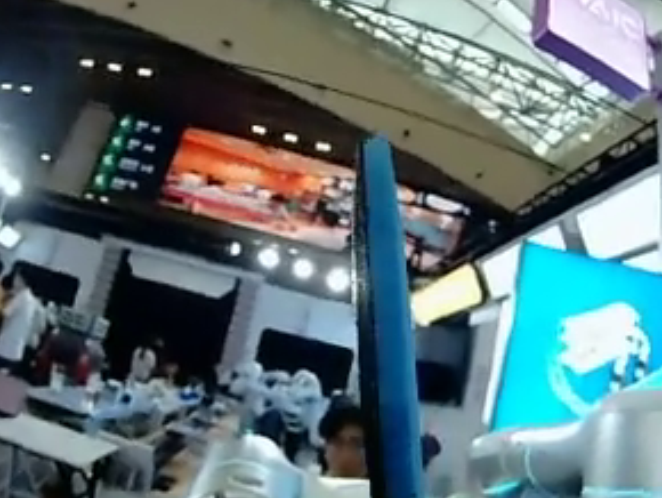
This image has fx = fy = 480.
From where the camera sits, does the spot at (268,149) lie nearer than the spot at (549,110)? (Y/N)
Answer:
N
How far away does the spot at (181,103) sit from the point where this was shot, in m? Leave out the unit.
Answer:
6.58
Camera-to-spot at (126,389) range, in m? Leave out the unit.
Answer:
3.74
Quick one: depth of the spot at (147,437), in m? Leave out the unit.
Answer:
3.27
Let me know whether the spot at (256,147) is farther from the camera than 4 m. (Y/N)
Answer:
Y
